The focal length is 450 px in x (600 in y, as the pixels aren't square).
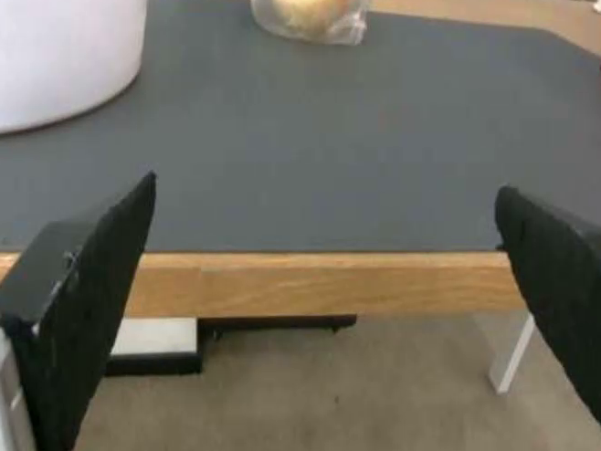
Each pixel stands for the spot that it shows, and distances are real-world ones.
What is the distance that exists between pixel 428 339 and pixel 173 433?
2.467 ft

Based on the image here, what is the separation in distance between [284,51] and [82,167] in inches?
8.75

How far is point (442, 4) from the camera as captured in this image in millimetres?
668

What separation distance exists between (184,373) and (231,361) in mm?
121

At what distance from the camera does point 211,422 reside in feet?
3.482

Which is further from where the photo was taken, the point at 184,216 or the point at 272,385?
the point at 272,385

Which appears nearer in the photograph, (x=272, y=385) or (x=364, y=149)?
(x=364, y=149)

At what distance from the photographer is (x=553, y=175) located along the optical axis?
0.307 meters

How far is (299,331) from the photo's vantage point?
1.291 metres

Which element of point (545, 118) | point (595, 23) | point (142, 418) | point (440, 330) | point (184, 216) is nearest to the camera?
point (184, 216)

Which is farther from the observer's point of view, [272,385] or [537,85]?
[272,385]

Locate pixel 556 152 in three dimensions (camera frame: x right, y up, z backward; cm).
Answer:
(19.0, 4.1, -33.3)

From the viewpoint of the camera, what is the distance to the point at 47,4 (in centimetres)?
22.1

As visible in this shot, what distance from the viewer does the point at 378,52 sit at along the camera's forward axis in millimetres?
440

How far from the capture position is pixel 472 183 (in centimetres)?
28.5

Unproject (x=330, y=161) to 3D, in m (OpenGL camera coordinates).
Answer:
(0.018, 0.031, -0.280)

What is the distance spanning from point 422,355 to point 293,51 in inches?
40.66

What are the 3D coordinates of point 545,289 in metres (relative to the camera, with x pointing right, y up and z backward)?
(0.059, -0.012, -0.110)

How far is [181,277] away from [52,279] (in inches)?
4.85

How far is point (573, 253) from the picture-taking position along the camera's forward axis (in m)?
0.099

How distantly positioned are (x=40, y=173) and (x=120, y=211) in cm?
15.7

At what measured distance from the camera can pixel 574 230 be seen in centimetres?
9.9

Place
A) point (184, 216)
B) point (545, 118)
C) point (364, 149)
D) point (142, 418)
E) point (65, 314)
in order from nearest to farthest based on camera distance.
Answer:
point (65, 314), point (184, 216), point (364, 149), point (545, 118), point (142, 418)
